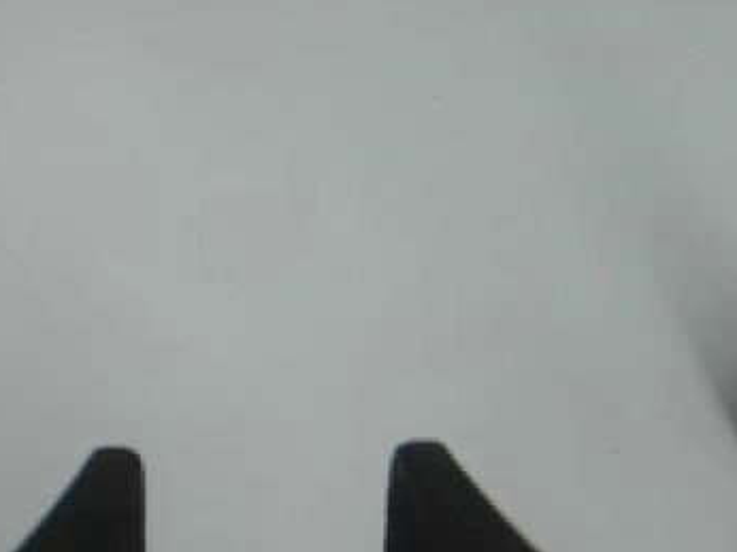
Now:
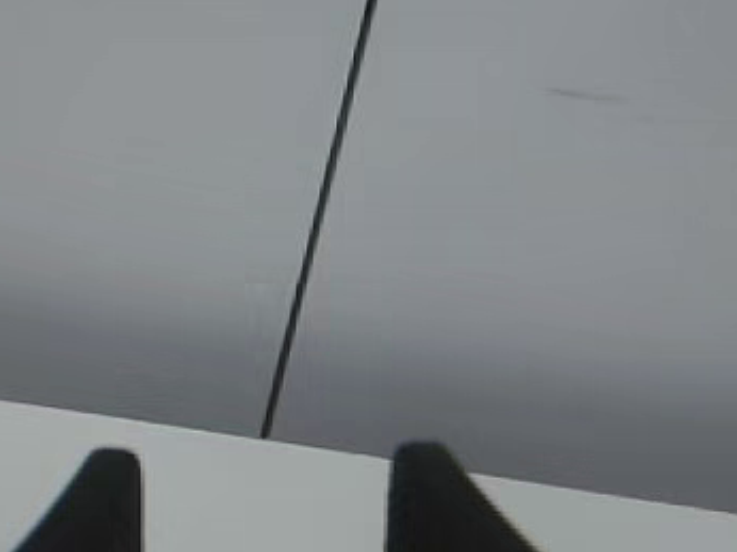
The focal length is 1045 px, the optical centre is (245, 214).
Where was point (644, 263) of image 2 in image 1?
out of view
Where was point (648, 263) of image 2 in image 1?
out of view
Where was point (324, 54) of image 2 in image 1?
out of view
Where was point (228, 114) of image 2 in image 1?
out of view
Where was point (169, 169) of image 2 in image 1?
out of view
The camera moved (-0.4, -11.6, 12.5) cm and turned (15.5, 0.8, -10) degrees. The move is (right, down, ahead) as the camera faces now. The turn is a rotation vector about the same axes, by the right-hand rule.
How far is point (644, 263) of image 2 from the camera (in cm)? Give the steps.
Same point in image 1: out of view, so can't triangulate
Estimated depth ≈ 63.3 cm
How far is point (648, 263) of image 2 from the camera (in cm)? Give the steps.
Same point in image 1: out of view, so can't triangulate
Estimated depth ≈ 63.3 cm
